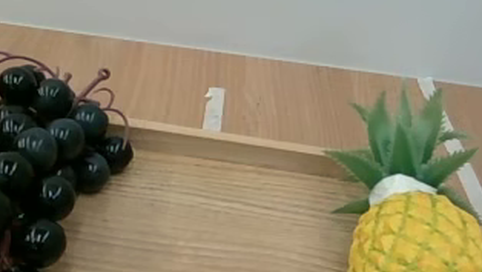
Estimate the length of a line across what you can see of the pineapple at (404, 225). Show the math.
Actual span ≈ 5.0 cm
Opposite edges: (353, 237), (473, 211)
Span in the image = √((473 - 353)² + (237 - 211)²) = 123 px
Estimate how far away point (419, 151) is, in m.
0.275
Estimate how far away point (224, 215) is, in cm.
31.3
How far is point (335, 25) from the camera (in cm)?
46.0
